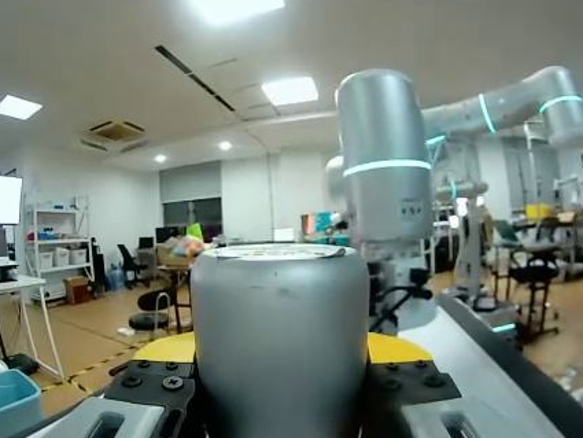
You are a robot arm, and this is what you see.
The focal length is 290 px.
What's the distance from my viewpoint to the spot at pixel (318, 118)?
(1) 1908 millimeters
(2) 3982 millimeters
(2) 3982 millimeters
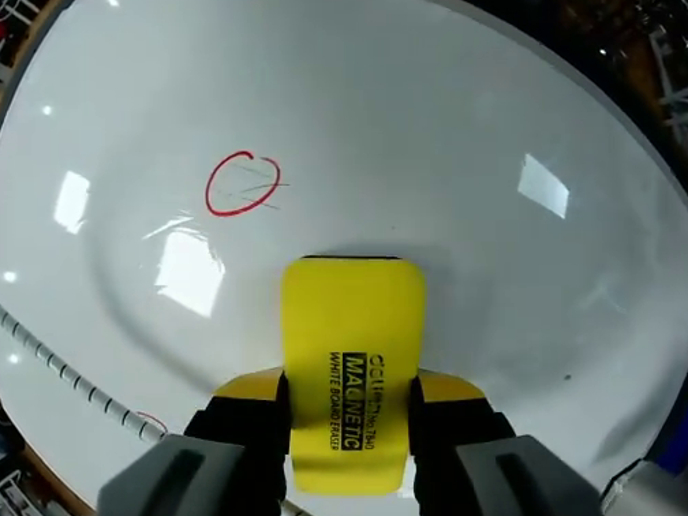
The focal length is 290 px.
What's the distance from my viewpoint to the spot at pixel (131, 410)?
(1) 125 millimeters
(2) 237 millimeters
(1) 125 millimeters
